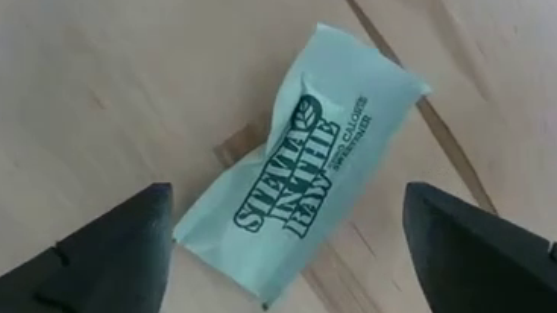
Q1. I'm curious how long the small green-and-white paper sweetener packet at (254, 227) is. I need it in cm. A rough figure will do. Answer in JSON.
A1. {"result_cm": 6}

